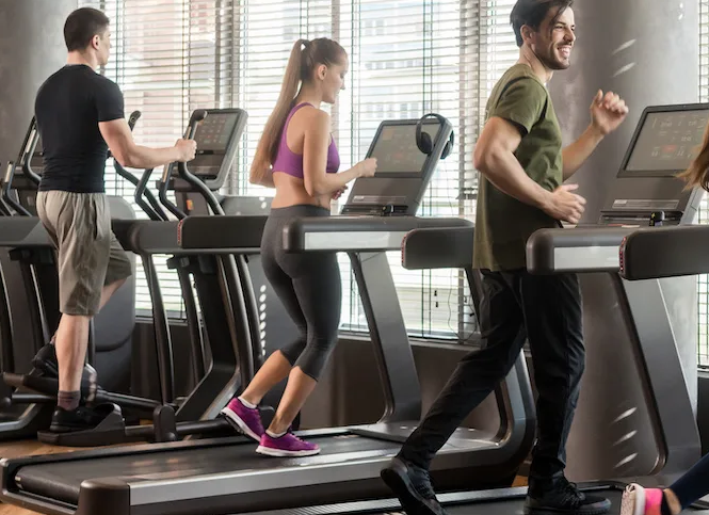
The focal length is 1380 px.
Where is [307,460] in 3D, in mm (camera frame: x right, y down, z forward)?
(-162, 707, 4858)

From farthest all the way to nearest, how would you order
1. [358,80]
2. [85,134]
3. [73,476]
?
[358,80] → [85,134] → [73,476]

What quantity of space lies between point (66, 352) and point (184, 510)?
5.52 feet

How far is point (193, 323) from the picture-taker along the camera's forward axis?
6582mm

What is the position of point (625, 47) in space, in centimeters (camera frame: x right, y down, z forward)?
(96, -75, 486)

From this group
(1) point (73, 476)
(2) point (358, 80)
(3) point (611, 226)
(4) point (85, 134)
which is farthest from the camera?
(2) point (358, 80)

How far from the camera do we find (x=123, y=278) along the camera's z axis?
6.19 meters

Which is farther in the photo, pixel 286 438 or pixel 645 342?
pixel 286 438

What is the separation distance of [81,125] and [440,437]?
2592mm

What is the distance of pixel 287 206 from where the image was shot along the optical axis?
484cm

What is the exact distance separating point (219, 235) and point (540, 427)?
1846mm

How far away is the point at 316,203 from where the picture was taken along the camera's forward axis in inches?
190

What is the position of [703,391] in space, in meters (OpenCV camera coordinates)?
(1.31, 0.50, 5.10)

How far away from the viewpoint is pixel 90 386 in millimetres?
6198

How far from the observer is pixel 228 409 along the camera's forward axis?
5.10 meters

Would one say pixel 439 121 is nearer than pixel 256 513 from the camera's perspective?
No

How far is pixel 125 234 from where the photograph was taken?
19.9 ft

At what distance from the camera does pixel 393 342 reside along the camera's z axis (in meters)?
5.50

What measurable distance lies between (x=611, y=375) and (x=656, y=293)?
78 centimetres

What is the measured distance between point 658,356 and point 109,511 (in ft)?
5.77

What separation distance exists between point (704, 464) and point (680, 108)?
1477 mm

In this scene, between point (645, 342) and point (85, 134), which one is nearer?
point (645, 342)

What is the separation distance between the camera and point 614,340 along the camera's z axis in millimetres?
4930
